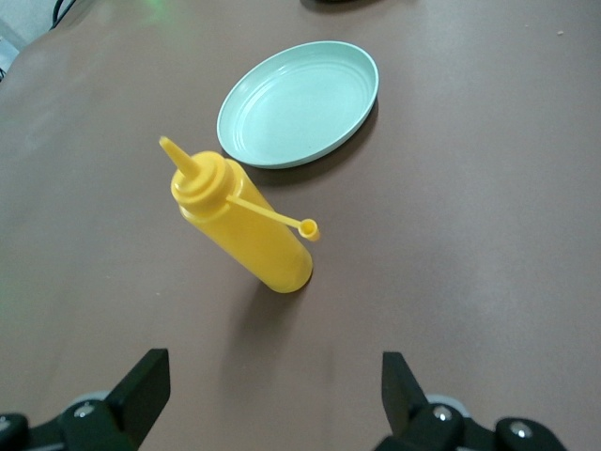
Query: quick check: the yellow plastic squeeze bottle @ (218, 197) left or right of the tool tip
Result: left
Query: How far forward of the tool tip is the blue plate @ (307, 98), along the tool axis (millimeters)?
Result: 303 mm
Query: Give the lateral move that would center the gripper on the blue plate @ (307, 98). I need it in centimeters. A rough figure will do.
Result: 2 cm right
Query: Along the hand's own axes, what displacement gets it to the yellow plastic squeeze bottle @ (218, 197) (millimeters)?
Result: 38 mm left, then 71 mm up, then 55 mm forward
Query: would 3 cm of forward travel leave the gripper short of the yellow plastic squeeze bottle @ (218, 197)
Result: yes
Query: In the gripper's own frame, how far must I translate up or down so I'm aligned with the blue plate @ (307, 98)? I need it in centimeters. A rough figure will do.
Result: 18 cm up
